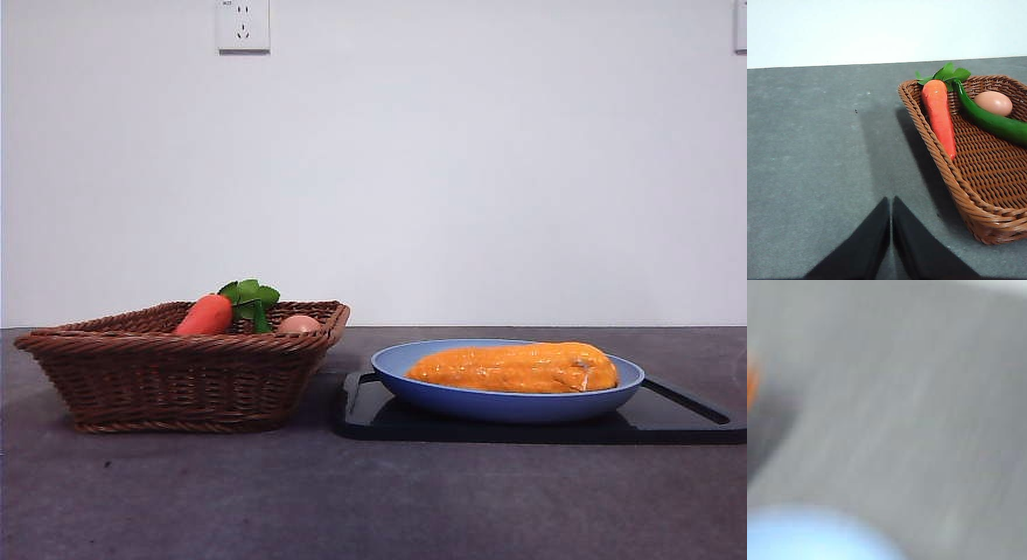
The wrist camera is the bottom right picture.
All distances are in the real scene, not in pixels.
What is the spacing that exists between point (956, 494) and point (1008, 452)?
69 mm

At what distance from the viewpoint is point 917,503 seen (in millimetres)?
510

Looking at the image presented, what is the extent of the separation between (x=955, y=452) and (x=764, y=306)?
30.6cm

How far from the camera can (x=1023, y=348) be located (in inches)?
26.33

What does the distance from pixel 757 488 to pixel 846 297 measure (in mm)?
303

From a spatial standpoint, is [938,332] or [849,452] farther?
[938,332]

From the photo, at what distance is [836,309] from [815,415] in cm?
17.8

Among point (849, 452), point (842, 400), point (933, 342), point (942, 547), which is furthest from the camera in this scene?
point (933, 342)

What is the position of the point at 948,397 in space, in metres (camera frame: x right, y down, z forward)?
(0.057, -0.021, 0.612)

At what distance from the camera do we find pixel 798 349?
0.666 metres

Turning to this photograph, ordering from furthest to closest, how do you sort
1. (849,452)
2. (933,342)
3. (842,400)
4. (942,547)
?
(933,342), (842,400), (849,452), (942,547)

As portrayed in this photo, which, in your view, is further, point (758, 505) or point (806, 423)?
point (806, 423)

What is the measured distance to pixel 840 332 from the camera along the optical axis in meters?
0.687

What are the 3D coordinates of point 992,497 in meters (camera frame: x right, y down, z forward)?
(0.084, 0.063, 0.517)

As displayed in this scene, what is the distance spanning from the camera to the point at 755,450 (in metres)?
0.549

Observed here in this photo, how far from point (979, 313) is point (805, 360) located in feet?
0.656

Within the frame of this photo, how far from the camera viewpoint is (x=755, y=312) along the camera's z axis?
71.5cm

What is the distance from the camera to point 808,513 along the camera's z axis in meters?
0.497

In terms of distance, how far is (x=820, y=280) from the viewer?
2.503 feet

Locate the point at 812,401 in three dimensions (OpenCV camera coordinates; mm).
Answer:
(-72, -19, 603)

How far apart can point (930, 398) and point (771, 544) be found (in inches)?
9.15

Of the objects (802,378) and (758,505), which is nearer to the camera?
(758,505)

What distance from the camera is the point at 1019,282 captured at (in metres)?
0.749
